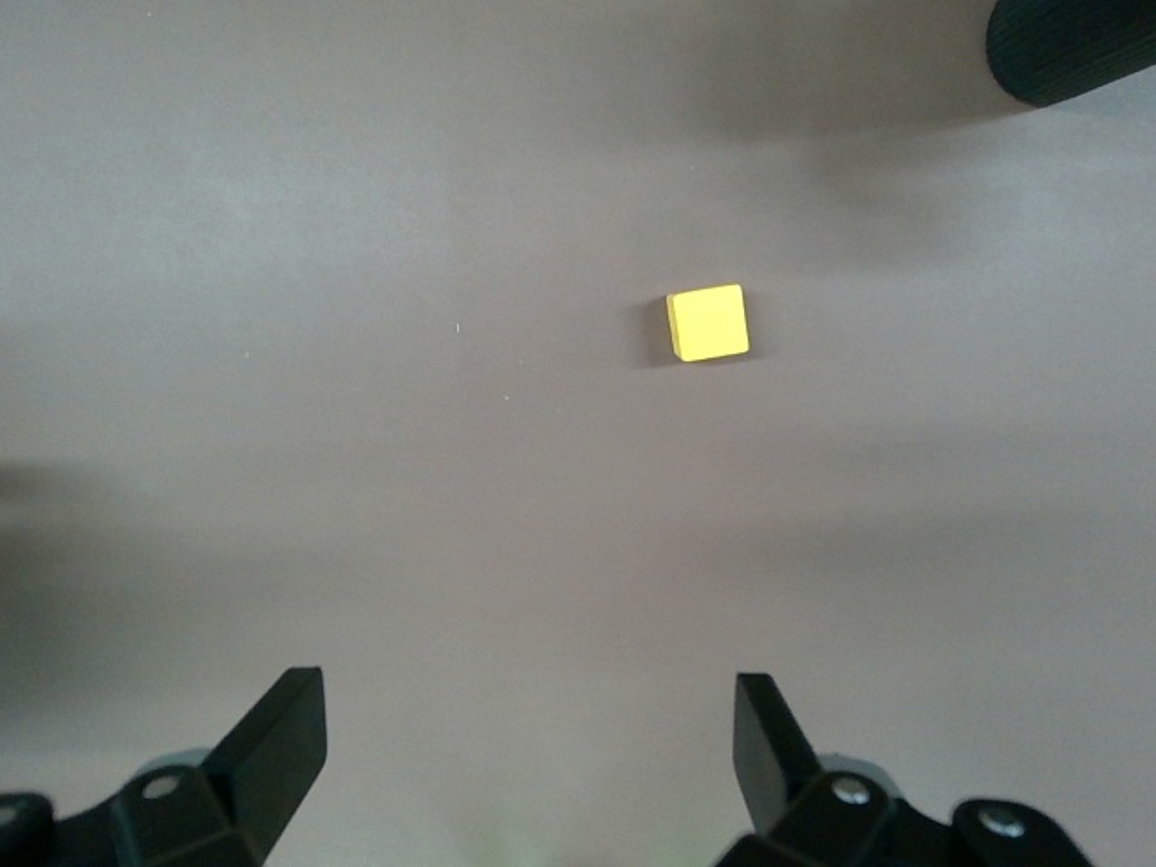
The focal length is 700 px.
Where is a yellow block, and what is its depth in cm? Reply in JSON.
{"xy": [708, 316], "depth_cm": 50.4}
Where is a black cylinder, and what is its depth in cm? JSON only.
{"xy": [1053, 49], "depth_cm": 45.1}
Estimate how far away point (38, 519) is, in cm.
59.3
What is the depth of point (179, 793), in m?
0.11
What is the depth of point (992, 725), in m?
0.62
